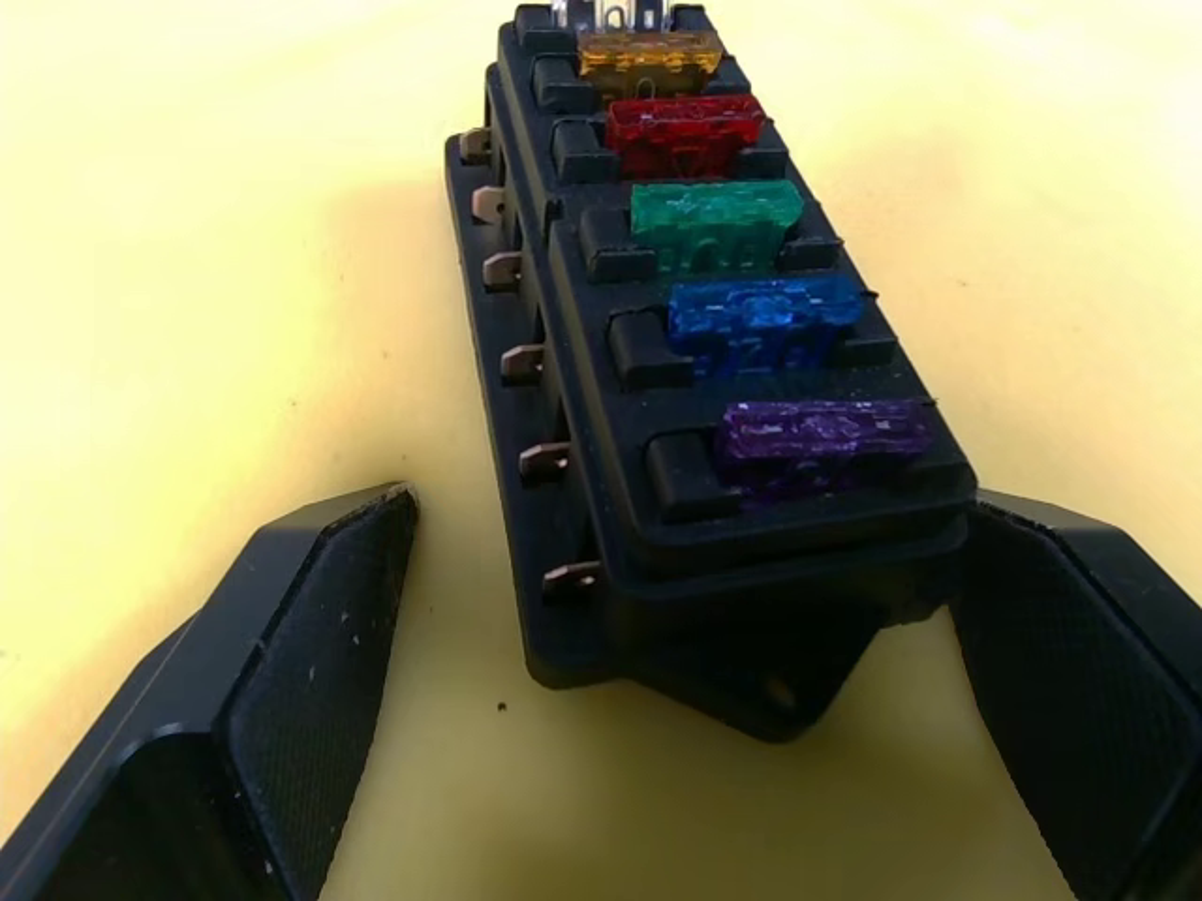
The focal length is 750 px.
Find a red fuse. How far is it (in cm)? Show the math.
Position in the image: (686, 136)
Edge pixels: (607, 141), (757, 135)
Size in pixels = √((757 - 607)² + (141 - 135)²) = 150 px
True size ≈ 2.1 cm
Depth = focal length × true size / size in pixels = 750 × 2.1 / 150 = 10.5 cm
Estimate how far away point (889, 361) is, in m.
0.09
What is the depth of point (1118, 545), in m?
0.07
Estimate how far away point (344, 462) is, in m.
0.11
